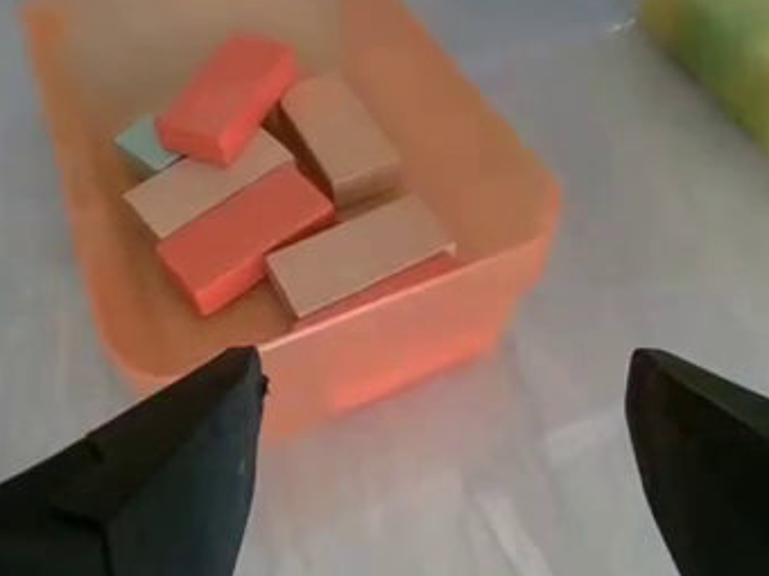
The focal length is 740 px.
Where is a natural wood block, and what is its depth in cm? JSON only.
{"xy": [387, 240], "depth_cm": 25.7}
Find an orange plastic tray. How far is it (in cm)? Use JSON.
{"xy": [127, 21], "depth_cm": 28.6}
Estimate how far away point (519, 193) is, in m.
0.219
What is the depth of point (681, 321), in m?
0.256
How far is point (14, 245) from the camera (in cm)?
28.4
